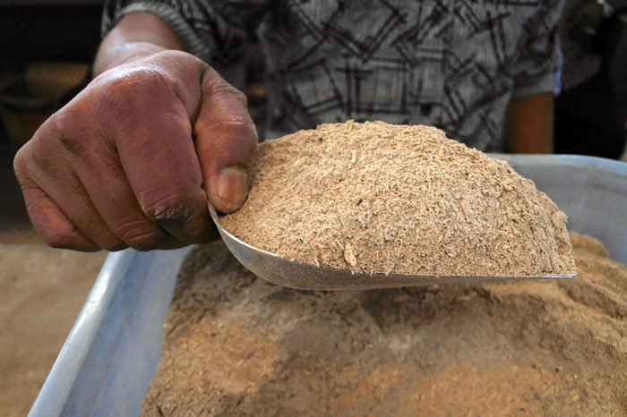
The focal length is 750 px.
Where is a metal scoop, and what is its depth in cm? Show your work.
Position in the image: (338, 277)
Opposite edges: (230, 251), (571, 277)
Size in the image = √((571 − 230)² + (277 − 251)²) = 342 px
Physical size ≈ 17.5 cm
Depth = focal length × physical size ÷ size in the image = 750 × 17.5 ÷ 342 = 38.4 cm
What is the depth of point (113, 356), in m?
0.43
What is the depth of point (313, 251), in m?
0.37
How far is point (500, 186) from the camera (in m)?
0.39
